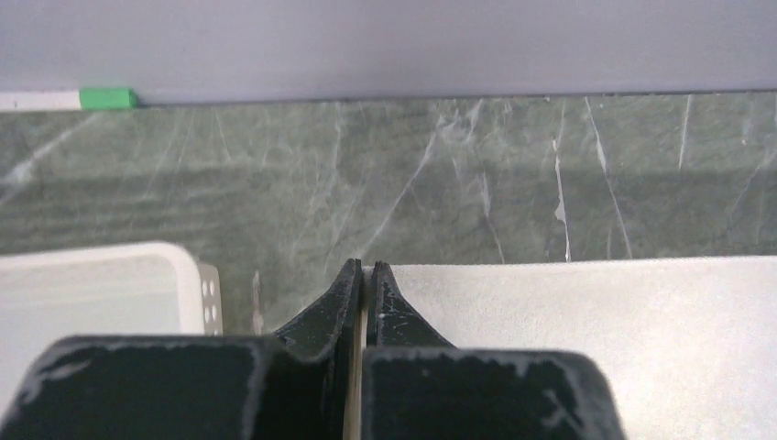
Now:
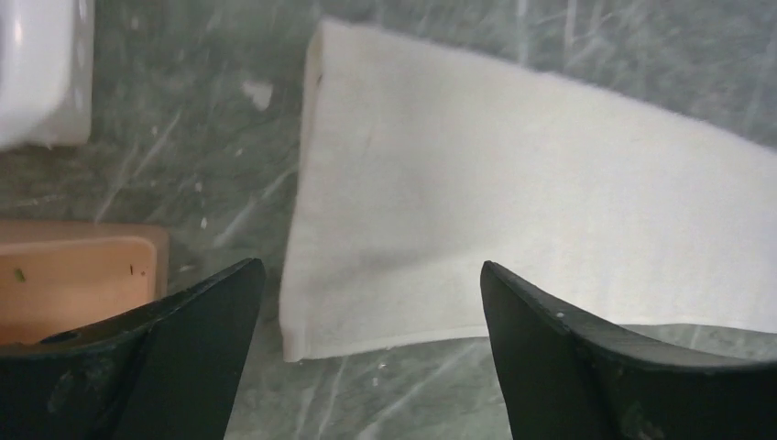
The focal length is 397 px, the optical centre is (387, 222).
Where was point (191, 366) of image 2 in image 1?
on the gripper
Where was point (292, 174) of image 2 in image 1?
out of view
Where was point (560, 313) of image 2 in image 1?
on the gripper
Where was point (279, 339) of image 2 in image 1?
out of view
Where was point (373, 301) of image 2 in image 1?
out of view
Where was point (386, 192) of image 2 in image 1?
out of view
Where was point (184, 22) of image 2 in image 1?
out of view
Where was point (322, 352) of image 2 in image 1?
out of view
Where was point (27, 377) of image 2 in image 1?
on the gripper
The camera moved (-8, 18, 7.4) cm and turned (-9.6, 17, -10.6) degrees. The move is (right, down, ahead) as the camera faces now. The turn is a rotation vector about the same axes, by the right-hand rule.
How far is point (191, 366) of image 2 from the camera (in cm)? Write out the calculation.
Match in image 1: it moves with the camera, so can't triangulate
Depth by eye ≈ 9.4 cm
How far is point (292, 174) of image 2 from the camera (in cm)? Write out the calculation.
Match in image 1: out of view, so can't triangulate
Depth by eye ≈ 18.5 cm
